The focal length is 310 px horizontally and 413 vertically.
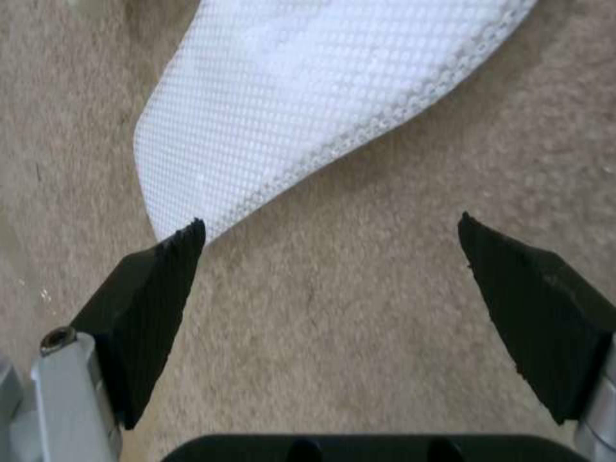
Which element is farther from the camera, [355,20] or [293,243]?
[293,243]

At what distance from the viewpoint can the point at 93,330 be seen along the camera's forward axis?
72mm

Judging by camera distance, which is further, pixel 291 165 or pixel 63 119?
pixel 63 119

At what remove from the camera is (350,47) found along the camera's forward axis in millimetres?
131

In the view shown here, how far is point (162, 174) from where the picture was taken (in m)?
0.206

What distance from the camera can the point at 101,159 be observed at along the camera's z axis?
0.257 m

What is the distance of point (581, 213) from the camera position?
110 millimetres

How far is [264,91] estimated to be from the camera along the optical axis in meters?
0.155

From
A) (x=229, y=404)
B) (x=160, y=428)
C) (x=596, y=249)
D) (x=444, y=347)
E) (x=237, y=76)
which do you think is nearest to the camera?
(x=596, y=249)

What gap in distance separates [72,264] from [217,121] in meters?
0.234

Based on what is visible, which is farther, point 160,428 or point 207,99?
point 160,428

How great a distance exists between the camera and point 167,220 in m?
0.211

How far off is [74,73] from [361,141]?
261 mm

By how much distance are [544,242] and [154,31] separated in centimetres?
23.4

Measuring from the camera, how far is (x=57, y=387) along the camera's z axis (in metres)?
0.062

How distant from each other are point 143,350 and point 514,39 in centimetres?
14.4

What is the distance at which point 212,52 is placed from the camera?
16.8cm

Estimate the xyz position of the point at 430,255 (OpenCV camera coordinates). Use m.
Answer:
(0.053, 0.008, 0.137)

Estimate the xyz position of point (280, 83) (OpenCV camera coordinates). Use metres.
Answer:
(-0.014, -0.053, 0.149)

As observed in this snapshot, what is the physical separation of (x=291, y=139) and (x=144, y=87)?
136 millimetres

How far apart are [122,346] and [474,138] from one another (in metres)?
0.129

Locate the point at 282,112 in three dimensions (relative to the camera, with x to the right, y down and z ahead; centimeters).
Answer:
(-1.3, -4.3, 15.1)

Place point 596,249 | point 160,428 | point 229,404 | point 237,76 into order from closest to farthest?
point 596,249 < point 237,76 < point 229,404 < point 160,428
